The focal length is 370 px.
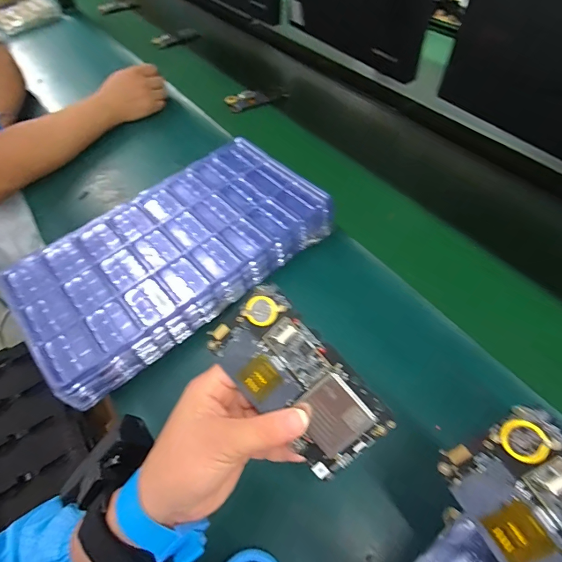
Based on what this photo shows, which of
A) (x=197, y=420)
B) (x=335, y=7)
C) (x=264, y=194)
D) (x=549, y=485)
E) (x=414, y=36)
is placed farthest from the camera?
(x=335, y=7)

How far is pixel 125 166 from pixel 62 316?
1.249 feet

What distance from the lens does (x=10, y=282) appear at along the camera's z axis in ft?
1.51

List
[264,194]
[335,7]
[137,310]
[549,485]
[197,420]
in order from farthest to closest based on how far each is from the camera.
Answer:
1. [335,7]
2. [264,194]
3. [137,310]
4. [197,420]
5. [549,485]

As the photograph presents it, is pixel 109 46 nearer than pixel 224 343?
No

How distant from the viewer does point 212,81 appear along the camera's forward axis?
3.478 ft

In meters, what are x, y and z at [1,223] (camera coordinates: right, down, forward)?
(-0.562, -0.116, 0.754)

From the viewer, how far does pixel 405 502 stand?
33.2 cm

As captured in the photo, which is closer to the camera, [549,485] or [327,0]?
[549,485]

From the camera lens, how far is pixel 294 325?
0.826ft

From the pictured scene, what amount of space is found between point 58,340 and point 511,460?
42.7 cm

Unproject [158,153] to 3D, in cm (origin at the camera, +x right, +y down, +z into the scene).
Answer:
(-24.7, -25.7, 75.3)

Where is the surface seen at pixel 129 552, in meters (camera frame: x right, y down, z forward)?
(-0.096, 0.171, 0.236)

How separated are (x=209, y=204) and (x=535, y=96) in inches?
22.24

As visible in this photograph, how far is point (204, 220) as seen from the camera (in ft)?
1.66

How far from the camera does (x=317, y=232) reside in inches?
19.71

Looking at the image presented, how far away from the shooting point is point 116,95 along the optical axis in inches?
27.85

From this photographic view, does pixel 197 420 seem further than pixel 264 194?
No

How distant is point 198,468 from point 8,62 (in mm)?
1005

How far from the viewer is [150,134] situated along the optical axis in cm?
75.0

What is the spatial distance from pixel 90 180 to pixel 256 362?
0.56 meters

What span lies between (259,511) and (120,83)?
74.6 centimetres

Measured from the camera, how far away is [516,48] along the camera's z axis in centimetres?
59.3
